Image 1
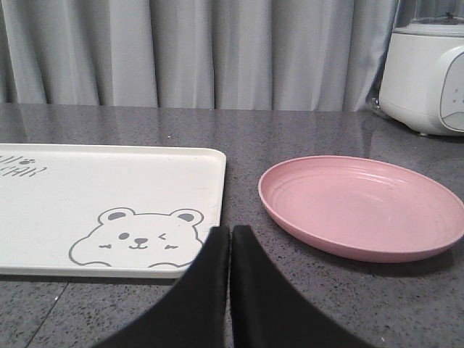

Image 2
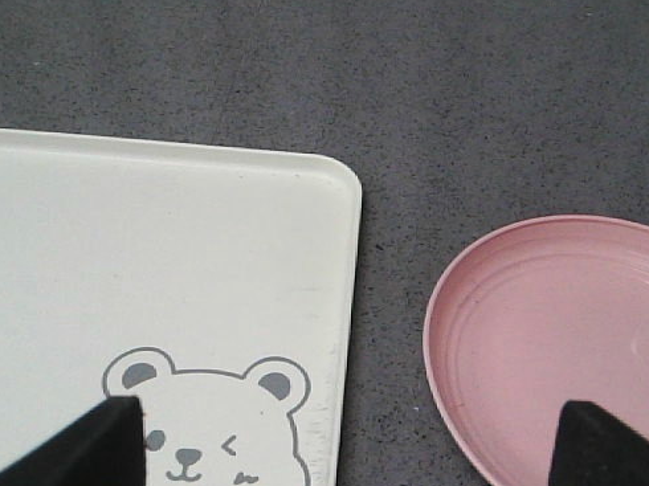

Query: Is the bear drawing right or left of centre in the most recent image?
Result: left
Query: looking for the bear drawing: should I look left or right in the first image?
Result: left
